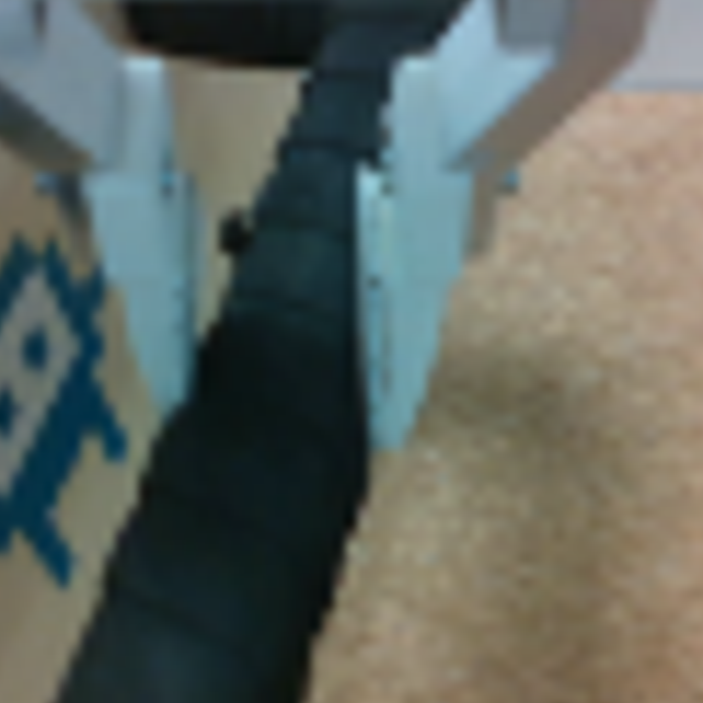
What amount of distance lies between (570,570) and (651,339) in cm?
8.4

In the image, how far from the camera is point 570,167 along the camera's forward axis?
1.397 feet

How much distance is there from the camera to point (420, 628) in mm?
316

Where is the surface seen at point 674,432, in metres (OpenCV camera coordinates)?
(0.091, 0.023, 0.344)

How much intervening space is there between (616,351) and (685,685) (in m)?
0.109

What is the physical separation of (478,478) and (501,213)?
11.1 centimetres

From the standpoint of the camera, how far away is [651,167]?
419 millimetres

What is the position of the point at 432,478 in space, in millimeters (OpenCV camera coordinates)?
(23, 36, 347)

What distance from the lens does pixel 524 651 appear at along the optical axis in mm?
307

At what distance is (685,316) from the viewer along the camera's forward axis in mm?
372

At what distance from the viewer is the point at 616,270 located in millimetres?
389

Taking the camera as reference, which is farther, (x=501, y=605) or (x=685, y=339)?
(x=685, y=339)

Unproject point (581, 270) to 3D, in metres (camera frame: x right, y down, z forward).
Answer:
(0.074, -0.026, 0.392)

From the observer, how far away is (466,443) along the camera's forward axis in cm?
35.3

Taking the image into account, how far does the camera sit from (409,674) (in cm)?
30.8

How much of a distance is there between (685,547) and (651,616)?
0.023 meters

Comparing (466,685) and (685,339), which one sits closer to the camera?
(466,685)

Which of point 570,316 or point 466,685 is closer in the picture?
point 466,685

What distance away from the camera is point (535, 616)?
31.3cm

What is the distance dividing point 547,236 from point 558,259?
0.012 m

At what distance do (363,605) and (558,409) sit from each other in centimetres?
8.3
